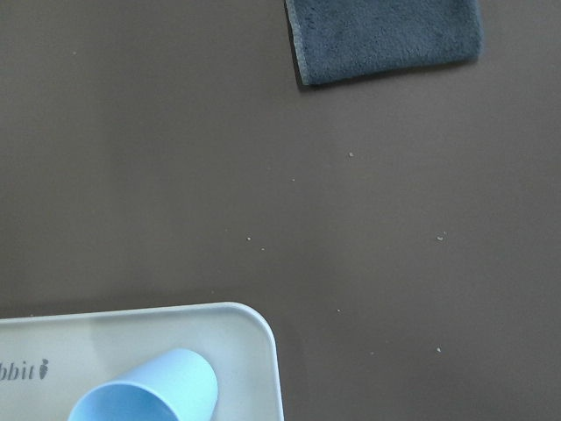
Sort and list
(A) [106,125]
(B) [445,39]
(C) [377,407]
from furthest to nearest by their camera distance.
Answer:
(A) [106,125]
(C) [377,407]
(B) [445,39]

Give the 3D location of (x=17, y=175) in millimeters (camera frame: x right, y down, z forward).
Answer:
(-217, -27, 332)

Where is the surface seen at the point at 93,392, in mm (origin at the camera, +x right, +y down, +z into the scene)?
(-109, 106, 235)

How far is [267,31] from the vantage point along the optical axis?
0.298 m

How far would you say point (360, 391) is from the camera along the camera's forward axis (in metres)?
0.290

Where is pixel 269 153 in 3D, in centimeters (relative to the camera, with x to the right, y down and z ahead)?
(-0.9, -4.1, 29.9)

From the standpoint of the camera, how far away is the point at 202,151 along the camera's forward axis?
30.7 centimetres

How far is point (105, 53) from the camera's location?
0.319m

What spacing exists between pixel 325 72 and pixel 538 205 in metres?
0.169

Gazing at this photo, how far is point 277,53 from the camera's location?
0.975 ft

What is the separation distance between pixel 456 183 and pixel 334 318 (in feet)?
0.418

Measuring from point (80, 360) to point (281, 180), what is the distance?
216 millimetres

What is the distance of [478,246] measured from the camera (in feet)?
0.909

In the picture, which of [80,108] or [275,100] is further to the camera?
[80,108]

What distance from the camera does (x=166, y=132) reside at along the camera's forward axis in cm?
31.2

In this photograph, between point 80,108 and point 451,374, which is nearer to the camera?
point 451,374

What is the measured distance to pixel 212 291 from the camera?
30.7 cm

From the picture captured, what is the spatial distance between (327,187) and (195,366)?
157 millimetres

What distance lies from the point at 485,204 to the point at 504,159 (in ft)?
0.109

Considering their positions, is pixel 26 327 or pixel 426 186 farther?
pixel 26 327

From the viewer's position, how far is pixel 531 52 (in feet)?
0.886

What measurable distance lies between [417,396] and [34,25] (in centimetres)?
41.1

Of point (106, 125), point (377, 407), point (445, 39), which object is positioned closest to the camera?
point (445, 39)
